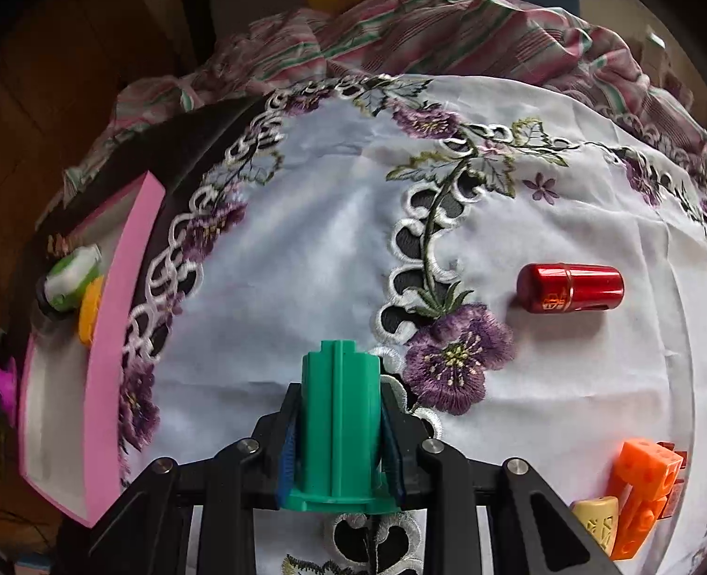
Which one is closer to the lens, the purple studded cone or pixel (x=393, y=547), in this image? Not in view
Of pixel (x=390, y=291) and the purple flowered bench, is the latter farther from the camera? Can't see any purple flowered bench
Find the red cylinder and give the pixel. (x=570, y=287)
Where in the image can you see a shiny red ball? Not in this picture
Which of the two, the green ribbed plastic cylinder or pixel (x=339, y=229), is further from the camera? pixel (x=339, y=229)
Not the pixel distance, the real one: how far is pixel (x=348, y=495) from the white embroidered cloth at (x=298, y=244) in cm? 13.8
